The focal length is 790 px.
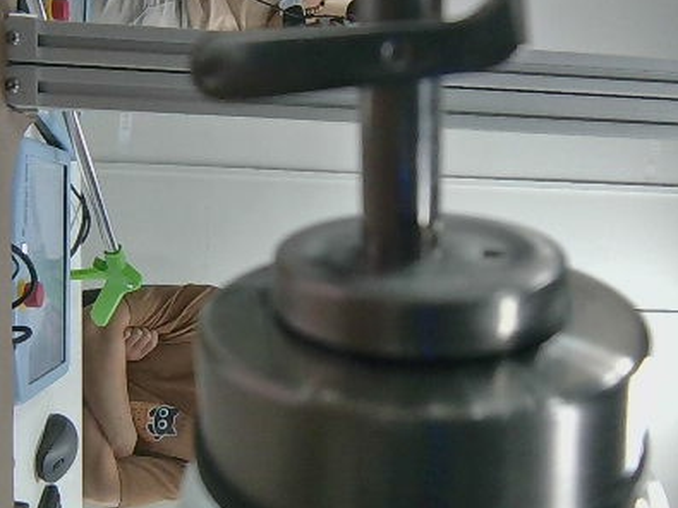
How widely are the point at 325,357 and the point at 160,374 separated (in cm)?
143.4

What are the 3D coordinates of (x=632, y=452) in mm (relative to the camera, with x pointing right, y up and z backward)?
(85, -58, -232)

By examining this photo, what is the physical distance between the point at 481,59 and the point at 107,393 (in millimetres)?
1377

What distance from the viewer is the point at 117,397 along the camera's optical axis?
1.481m

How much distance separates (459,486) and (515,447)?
0.017 metres

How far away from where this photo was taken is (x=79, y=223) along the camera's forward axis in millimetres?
1210

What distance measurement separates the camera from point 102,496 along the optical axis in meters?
1.500

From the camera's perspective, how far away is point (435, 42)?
203 mm

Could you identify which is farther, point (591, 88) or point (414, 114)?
point (591, 88)

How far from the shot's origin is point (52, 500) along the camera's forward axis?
3.539 feet

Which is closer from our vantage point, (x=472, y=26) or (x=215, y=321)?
(x=472, y=26)

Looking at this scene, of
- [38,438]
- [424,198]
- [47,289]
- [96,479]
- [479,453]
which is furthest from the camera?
[96,479]

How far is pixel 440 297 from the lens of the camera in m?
0.206

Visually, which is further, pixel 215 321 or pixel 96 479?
pixel 96 479

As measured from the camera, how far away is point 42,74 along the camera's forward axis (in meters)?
0.556

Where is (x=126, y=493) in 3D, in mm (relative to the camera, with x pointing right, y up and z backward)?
(-414, -466, -1534)

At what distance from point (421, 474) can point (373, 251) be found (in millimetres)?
65

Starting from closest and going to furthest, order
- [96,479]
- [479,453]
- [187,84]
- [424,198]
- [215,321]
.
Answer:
[479,453], [424,198], [215,321], [187,84], [96,479]

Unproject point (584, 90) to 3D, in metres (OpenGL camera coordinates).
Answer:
(0.182, 0.122, -0.593)

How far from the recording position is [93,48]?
0.557 metres

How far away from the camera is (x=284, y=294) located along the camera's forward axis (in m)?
0.230

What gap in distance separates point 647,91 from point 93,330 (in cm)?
113.0

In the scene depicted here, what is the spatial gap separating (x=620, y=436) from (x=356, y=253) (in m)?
0.091
